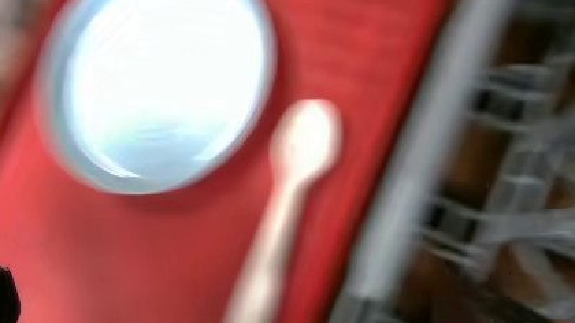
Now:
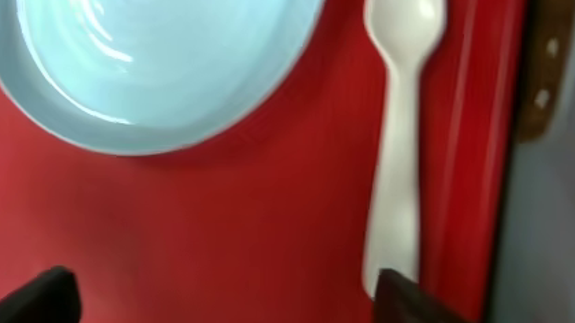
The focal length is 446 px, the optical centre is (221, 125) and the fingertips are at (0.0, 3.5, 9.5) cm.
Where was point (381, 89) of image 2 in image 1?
[268, 193]
